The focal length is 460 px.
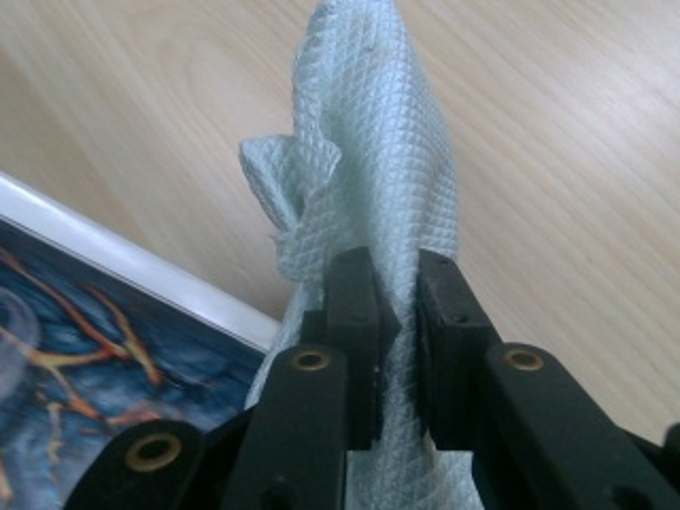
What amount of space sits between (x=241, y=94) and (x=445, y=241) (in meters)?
0.130

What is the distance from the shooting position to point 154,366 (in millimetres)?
150

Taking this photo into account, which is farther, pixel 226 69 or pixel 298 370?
pixel 226 69

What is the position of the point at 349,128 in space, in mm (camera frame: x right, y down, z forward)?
(2, -27, 99)

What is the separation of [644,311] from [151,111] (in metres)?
0.217

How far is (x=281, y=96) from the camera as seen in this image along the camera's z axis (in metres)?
0.204

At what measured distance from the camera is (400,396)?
0.083 metres

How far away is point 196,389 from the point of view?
0.486ft

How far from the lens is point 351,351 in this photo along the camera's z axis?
0.243ft

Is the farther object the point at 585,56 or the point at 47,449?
the point at 585,56

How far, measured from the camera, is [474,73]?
0.217m

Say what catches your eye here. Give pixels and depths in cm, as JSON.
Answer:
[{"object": "cloth", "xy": [379, 137], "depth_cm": 9.4}]

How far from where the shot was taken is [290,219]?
114 millimetres

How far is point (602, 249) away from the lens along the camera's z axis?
7.43 inches

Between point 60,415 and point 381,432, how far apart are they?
0.374 ft

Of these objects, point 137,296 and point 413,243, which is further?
point 137,296

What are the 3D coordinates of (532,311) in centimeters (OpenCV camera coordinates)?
(7.4, 2.2, 17.7)

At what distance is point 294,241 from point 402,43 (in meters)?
0.049
